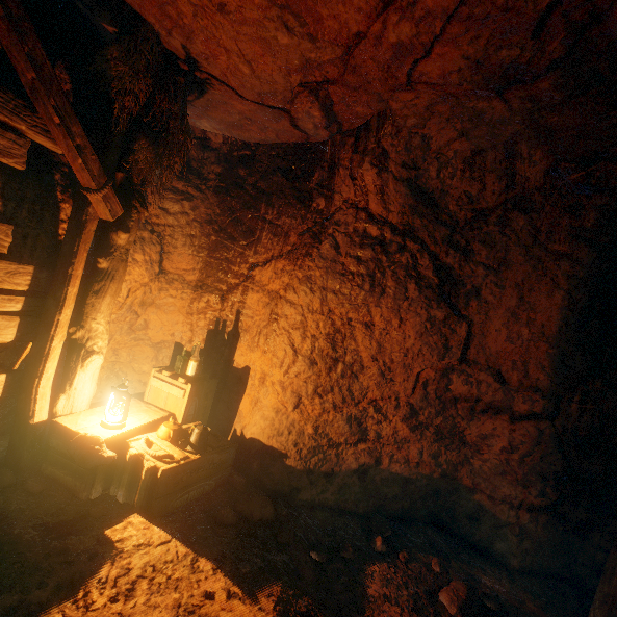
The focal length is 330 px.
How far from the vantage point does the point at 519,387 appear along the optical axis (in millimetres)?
3837

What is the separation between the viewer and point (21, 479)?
10.1 ft

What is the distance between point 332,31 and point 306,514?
4814 mm

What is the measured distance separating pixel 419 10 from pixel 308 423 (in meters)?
4.07

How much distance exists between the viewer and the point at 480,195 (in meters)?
3.91

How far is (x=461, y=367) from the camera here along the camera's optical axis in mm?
4129

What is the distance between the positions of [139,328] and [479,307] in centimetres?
472

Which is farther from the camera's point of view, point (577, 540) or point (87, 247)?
point (577, 540)

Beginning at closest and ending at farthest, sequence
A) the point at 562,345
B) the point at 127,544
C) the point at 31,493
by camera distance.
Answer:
the point at 127,544 → the point at 31,493 → the point at 562,345

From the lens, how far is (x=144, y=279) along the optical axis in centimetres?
463

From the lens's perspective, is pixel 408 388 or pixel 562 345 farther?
pixel 408 388

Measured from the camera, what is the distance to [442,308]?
404 centimetres

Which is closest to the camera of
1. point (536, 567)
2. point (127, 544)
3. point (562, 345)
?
point (127, 544)

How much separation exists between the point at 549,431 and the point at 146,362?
550 centimetres

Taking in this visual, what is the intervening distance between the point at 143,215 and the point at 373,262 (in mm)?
2709

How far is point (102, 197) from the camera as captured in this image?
306 cm

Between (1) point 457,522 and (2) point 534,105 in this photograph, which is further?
(1) point 457,522

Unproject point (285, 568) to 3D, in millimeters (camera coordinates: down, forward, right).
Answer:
(2297, 2910, -205)

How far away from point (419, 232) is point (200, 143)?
362cm

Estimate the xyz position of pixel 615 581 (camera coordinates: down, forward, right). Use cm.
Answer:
(257, 319, 288)

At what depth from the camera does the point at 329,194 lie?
4.46 m

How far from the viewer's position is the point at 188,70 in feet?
12.0

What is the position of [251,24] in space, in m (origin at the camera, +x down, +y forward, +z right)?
(-2.31, 2.73, -0.47)
